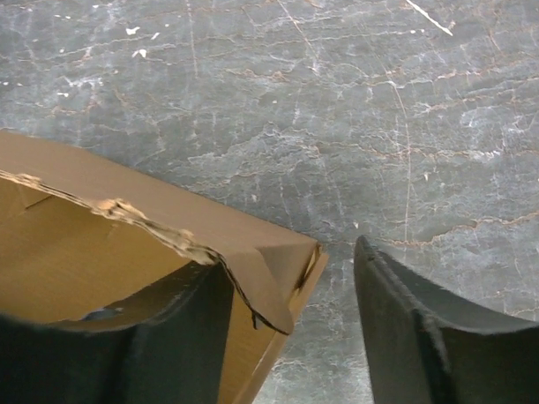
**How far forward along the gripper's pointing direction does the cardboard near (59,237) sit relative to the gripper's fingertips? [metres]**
0.046 m

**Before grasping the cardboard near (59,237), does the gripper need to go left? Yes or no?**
yes

